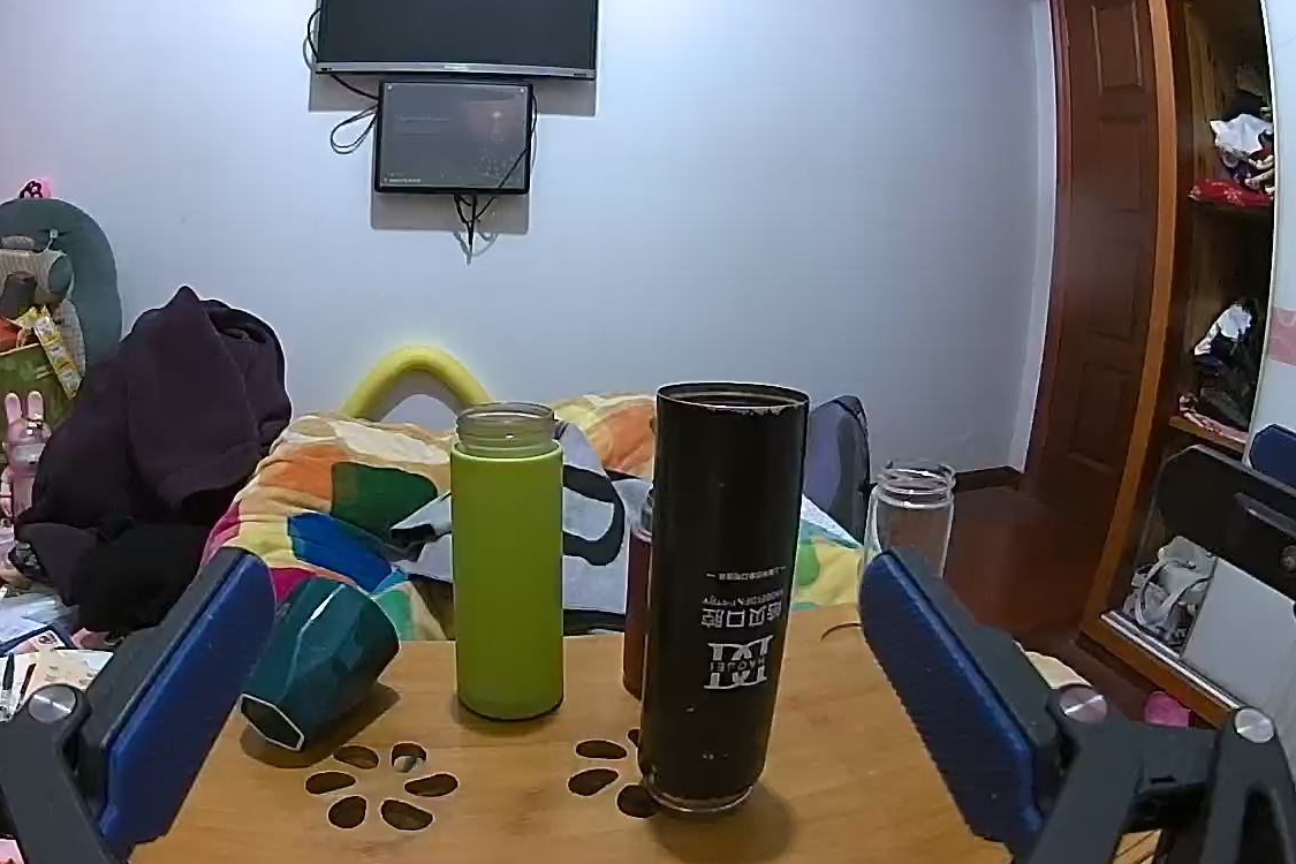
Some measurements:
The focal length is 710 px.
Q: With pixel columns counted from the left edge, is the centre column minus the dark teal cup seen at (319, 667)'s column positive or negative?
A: positive
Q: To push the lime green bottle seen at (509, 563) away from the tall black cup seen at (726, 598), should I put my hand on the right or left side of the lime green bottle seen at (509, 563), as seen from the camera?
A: right
